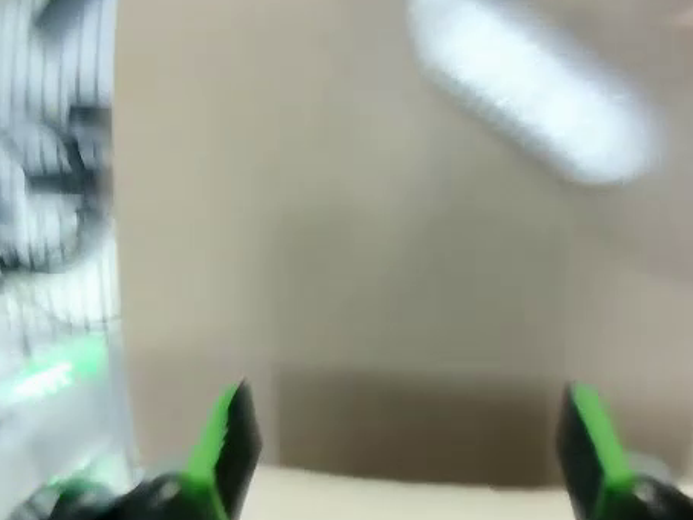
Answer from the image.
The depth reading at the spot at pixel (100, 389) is 26.0 in.
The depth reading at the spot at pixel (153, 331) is 18.6 in.
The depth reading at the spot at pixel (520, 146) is 15.4 in.
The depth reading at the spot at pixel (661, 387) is 15.6 in.
